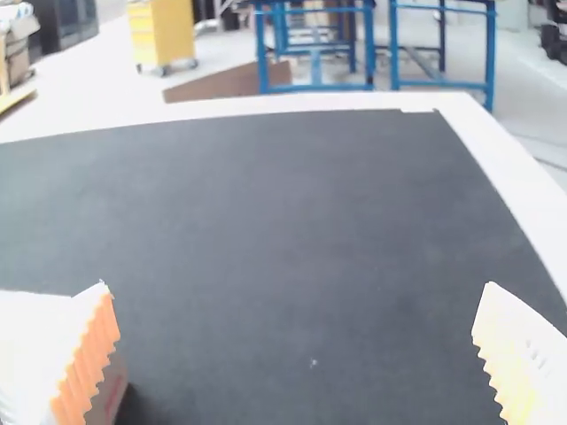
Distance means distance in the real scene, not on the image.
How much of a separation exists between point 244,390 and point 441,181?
0.420 m

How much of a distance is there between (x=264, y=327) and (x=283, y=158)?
372 millimetres

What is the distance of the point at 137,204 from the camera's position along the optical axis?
0.636 metres

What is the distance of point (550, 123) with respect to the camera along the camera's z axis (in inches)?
119.03

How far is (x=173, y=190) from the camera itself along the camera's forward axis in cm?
66.4

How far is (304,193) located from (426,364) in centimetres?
32.1

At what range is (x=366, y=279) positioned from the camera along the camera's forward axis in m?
0.467

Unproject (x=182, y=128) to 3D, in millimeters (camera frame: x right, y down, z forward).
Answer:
(-204, -180, 897)

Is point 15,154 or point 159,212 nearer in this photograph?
point 159,212

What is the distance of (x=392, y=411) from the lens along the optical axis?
1.065ft

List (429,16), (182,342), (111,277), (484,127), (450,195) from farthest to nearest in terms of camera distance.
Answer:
(429,16) > (484,127) > (450,195) > (111,277) > (182,342)

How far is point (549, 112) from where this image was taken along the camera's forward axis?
326.4cm

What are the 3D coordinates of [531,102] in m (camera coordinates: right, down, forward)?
(1.997, -1.004, 3.468)

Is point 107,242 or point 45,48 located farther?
point 45,48

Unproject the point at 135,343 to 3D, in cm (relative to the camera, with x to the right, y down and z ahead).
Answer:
(-13.7, 10.7, 40.2)

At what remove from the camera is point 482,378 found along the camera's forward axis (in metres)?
0.340

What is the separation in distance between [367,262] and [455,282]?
0.095m

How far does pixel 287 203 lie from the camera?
0.610 meters

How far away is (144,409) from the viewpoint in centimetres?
33.5

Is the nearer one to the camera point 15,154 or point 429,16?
point 15,154

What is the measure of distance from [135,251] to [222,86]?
9.700ft

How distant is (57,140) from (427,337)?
0.873 meters

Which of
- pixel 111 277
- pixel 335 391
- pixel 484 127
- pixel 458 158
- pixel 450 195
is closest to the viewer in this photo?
pixel 335 391
